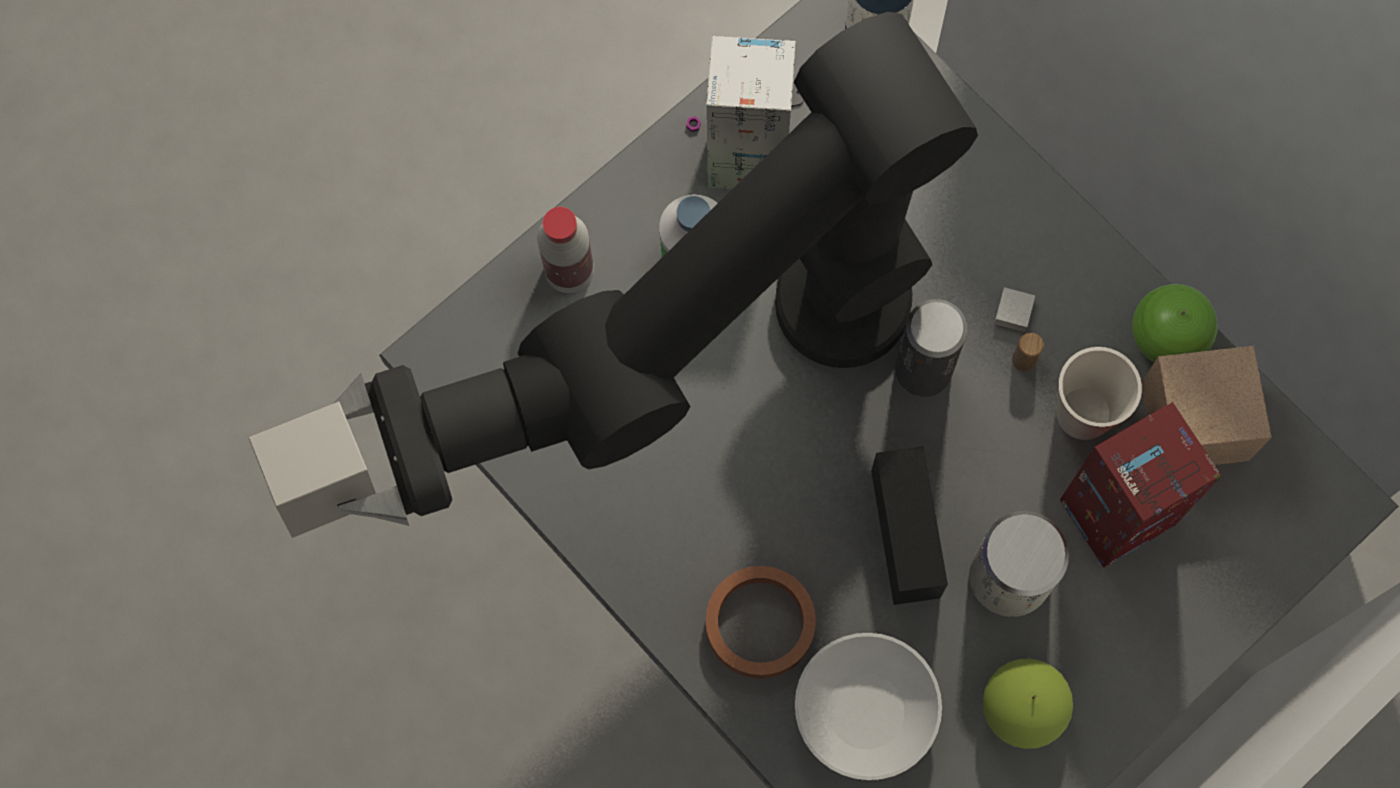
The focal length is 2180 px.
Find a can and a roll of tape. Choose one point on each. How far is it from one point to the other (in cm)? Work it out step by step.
Can: at (930, 347), depth ≈ 188.4 cm
Roll of tape: at (772, 579), depth ≈ 194.2 cm
Gap across the image ≈ 24.5 cm
Depth gap = 194.2 - 188.4 = 5.8 cm
Distance = √(gap across the image² + depth gap²) = √(24.5² + 5.8²) = 25.2 cm
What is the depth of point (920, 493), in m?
1.918
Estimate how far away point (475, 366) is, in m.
2.024
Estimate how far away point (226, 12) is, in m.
2.974
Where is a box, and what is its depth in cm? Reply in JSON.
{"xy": [1139, 484], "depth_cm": 178.8}
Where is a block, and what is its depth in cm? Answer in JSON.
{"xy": [1014, 309], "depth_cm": 201.6}
